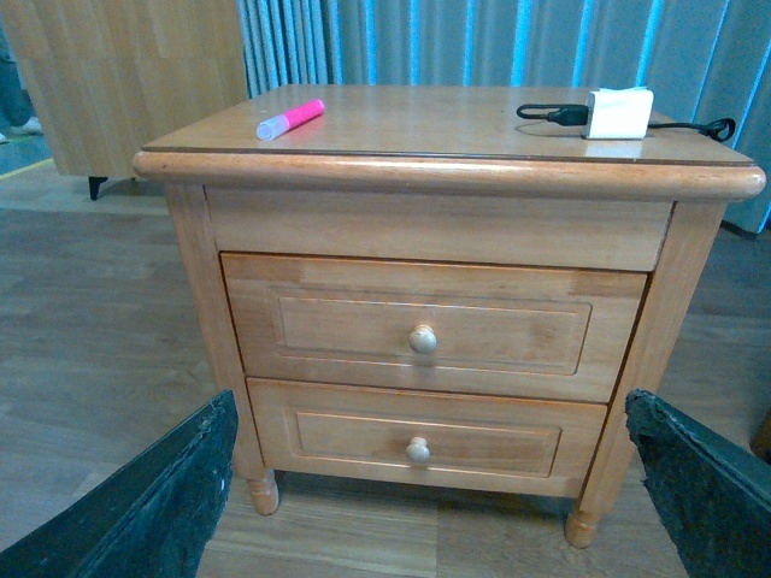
### What's the left-right separation from the fingertips to the white charger block at pixel [619, 113], in m?
Right 0.186 m.

### How far am I from the round knob at pixel [422, 337], measured at the fingertips, in m?
0.337 m.

### Left or right: where is the pink marker at pixel [274, 127] relative to the jaws?
Left.

### Would a 0.16 m advance of the TCP along its approach vector fall short of the white charger block at pixel [619, 113]? Write 1 for yes and 0 for no.
1

